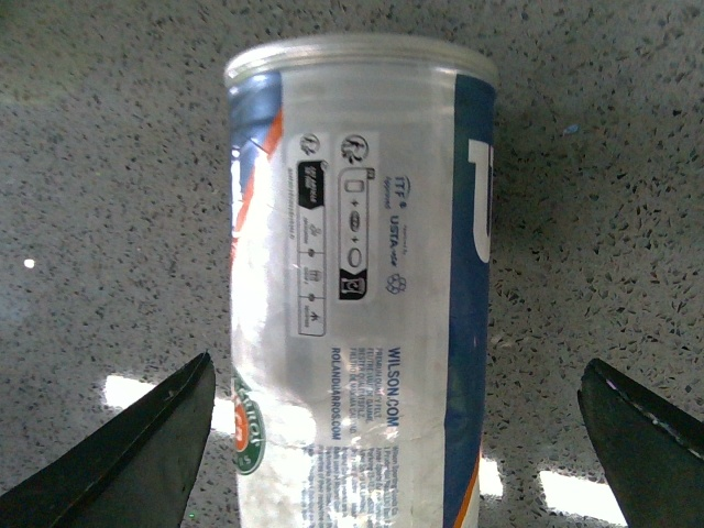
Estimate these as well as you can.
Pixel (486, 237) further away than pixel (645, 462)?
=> Yes
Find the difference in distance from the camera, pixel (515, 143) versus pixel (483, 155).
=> Around 4.7 cm
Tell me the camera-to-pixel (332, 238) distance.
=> Around 9.6 cm
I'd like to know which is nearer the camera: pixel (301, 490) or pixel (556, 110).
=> Pixel (301, 490)
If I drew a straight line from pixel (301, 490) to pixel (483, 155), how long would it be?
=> Around 9.2 cm
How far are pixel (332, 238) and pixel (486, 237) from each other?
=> Around 4.0 cm
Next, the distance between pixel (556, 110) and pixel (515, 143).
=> Around 1.6 cm
